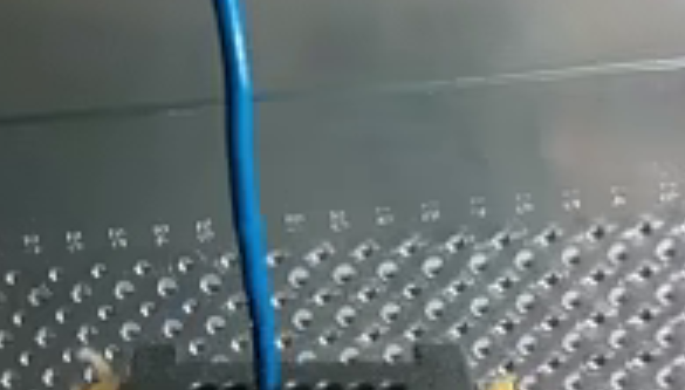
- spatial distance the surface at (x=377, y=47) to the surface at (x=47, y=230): 16.7 cm
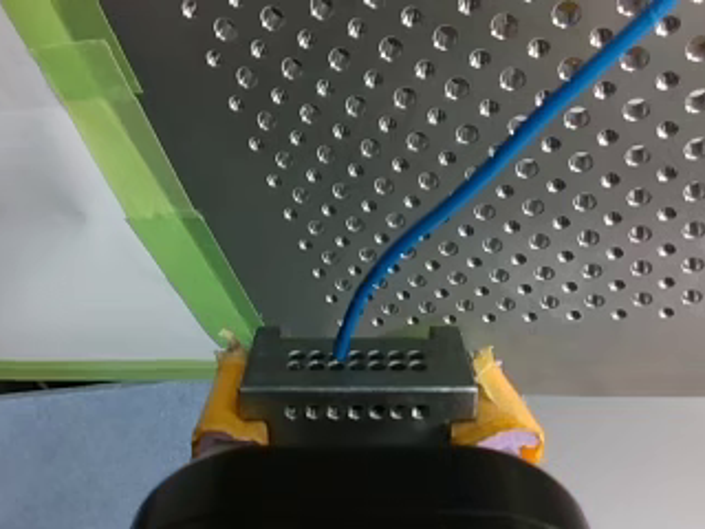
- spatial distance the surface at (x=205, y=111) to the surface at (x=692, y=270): 22.0 cm
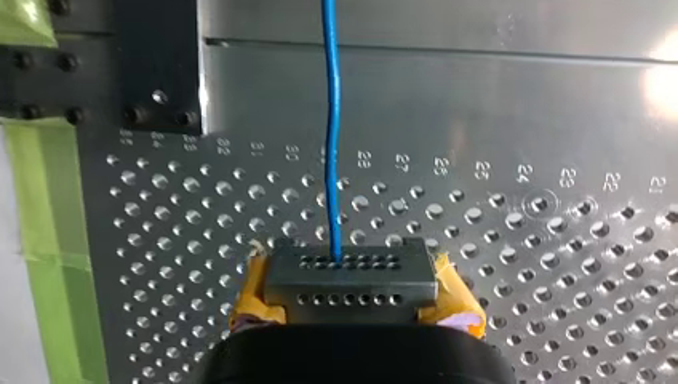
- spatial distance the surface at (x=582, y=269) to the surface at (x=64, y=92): 30.0 cm
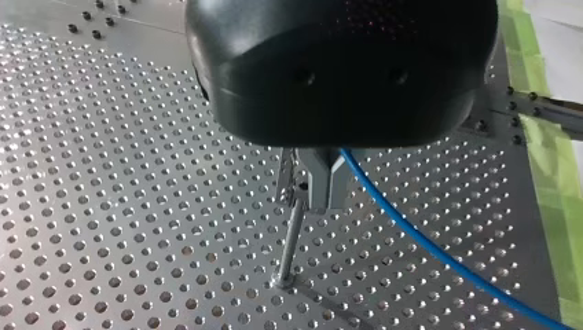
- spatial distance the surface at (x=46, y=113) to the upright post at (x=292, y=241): 29.3 cm
